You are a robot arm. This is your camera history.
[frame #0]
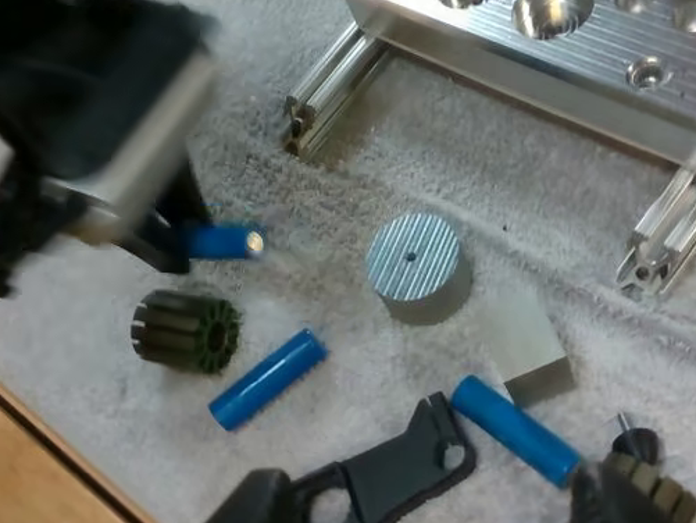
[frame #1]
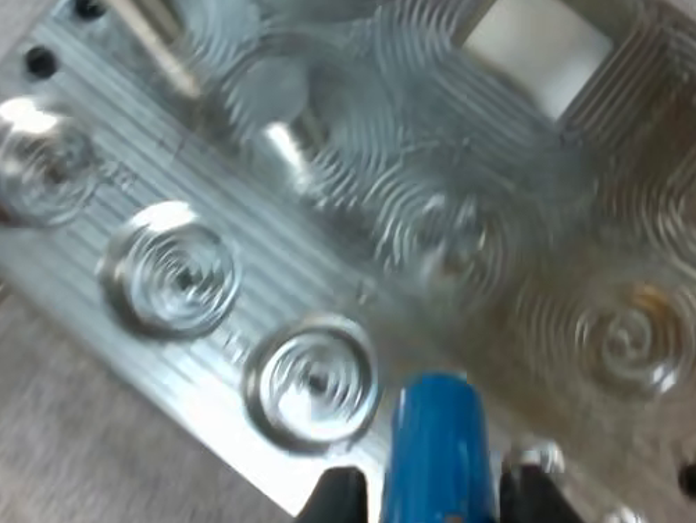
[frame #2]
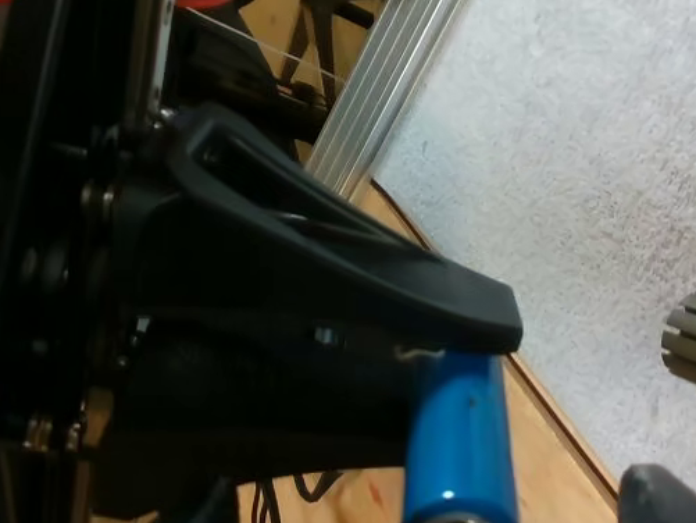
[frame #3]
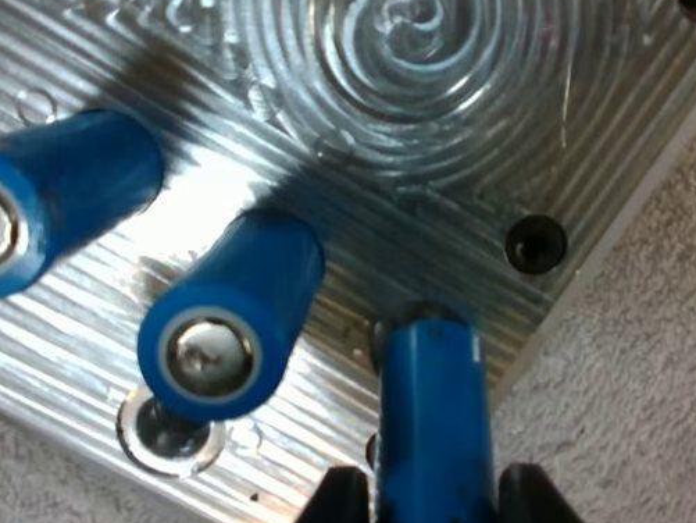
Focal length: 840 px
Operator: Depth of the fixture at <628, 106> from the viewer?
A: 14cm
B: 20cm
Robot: A: 14cm
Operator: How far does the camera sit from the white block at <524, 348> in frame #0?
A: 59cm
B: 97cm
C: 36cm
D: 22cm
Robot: C: 36cm
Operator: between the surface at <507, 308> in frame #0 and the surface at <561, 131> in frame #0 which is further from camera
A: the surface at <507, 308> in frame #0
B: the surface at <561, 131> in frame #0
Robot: B: the surface at <561, 131> in frame #0
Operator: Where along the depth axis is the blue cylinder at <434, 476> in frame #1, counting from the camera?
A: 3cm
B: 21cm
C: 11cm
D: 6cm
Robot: C: 11cm
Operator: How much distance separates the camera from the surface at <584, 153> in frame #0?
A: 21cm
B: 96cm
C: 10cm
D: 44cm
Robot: D: 44cm
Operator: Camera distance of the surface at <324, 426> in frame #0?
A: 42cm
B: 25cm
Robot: A: 42cm
